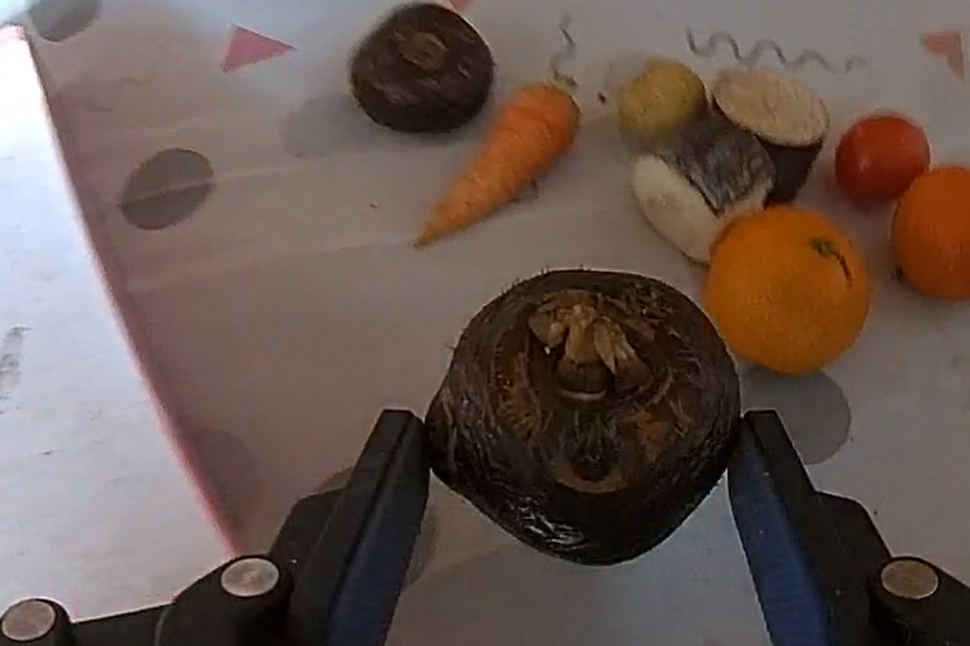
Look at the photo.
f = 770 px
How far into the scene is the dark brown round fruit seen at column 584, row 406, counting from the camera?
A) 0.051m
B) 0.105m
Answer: B)
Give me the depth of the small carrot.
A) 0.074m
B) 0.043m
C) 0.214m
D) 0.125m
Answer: C)
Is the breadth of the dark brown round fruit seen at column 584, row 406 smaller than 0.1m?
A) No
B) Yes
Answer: B)
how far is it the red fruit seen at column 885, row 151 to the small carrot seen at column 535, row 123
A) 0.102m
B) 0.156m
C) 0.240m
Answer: A)
